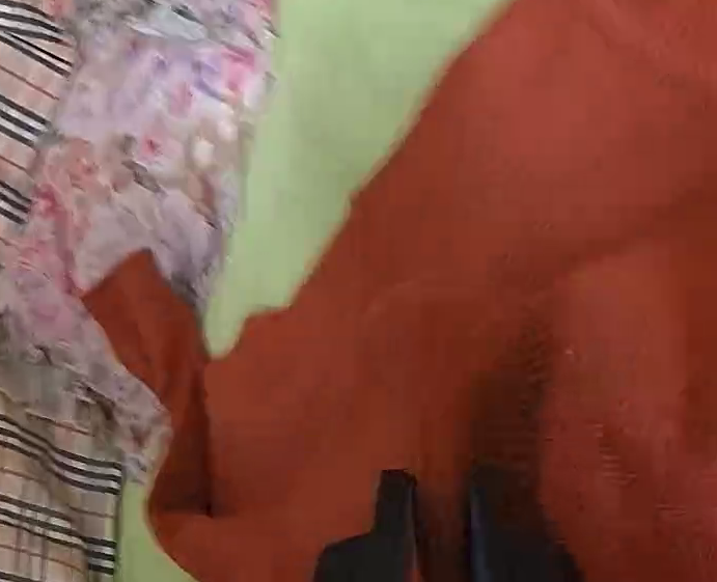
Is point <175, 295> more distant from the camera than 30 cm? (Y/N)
Y.

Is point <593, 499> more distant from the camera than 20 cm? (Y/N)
N.

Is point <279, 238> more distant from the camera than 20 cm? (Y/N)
Y.

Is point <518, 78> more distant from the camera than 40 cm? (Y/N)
N.

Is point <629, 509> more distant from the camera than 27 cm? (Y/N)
N.

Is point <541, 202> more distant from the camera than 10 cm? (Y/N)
Y.

